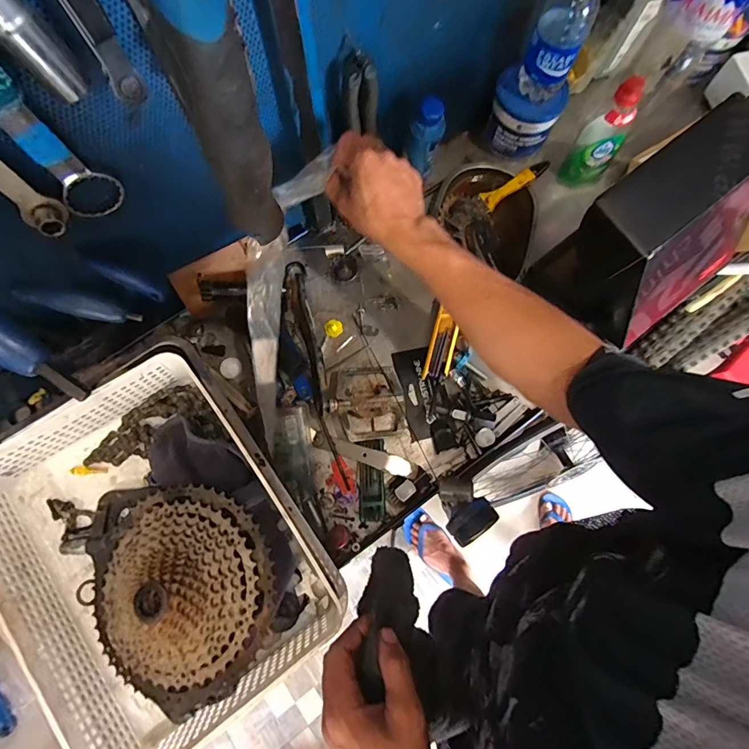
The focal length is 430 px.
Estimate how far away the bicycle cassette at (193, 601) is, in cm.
41.7
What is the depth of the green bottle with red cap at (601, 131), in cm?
63.5
